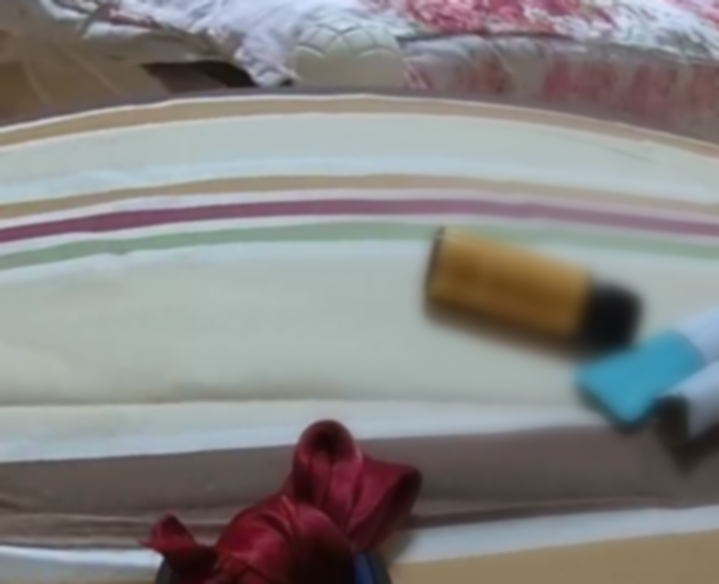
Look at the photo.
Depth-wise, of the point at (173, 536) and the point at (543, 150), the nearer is the point at (173, 536).
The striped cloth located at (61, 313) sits 17.8 centimetres from the camera.
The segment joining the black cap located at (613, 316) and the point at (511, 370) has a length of 3.9 centimetres.
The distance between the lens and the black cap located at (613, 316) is 18.2 centimetres.
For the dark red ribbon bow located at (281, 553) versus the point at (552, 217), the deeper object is the point at (552, 217).
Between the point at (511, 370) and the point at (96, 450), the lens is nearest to the point at (96, 450).
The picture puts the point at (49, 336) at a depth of 17.0 centimetres.
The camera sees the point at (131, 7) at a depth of 64.5 centimetres.
